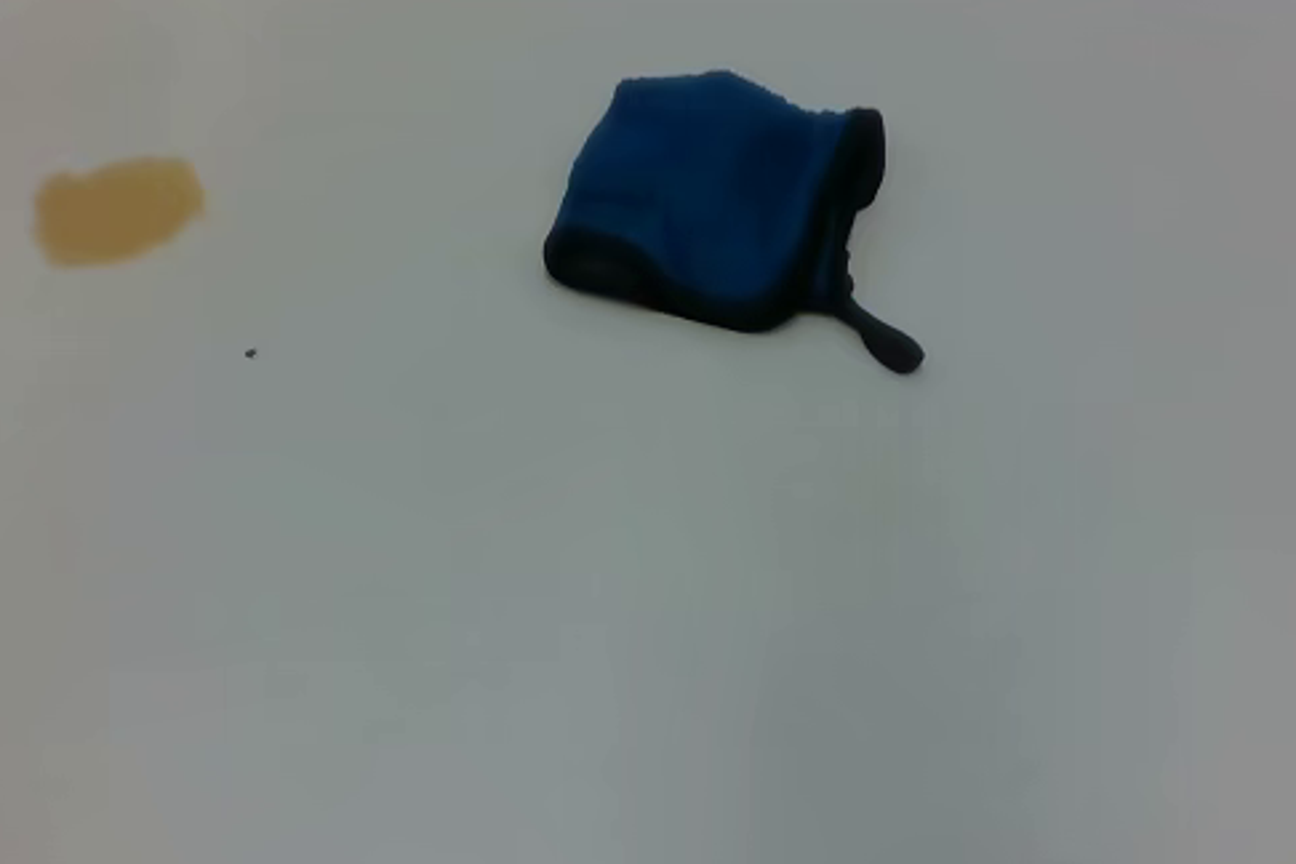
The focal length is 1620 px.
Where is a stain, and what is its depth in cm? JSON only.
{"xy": [121, 212], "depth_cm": 63.8}
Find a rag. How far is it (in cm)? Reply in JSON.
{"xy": [716, 233], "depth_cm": 61.7}
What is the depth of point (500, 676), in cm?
52.4
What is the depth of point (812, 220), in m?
0.621
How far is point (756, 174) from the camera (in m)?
0.632
